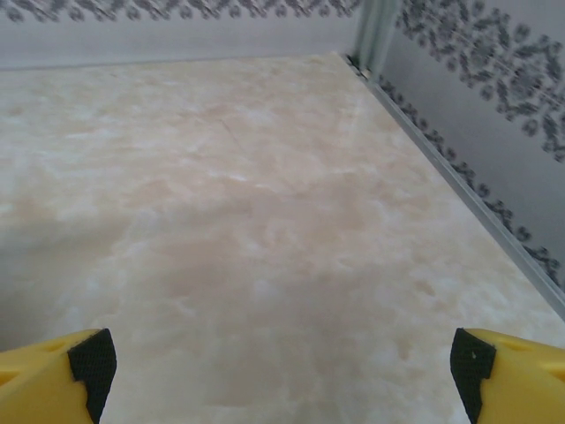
Checking: how far is the point at (44, 235) from my camera right now? Answer in a sentence.
Answer: It's 9.3 inches away.
Depth-wise, the point at (303, 97) or the point at (440, 304): which comes first? Tell me briefly.
Answer: Going with the point at (440, 304).
The point at (140, 110) — depth? Tell me briefly.
Answer: Roughly 13.5 inches from the viewpoint.
So is the point at (330, 131) further from the camera than 7 inches, would you say?
Answer: Yes.
quick q: the point at (407, 67) farther from cam than the point at (82, 265)?
Answer: Yes.
need distance the point at (407, 67) to the point at (140, 110)
Answer in a sentence.
Answer: My estimate is 13.0 inches.
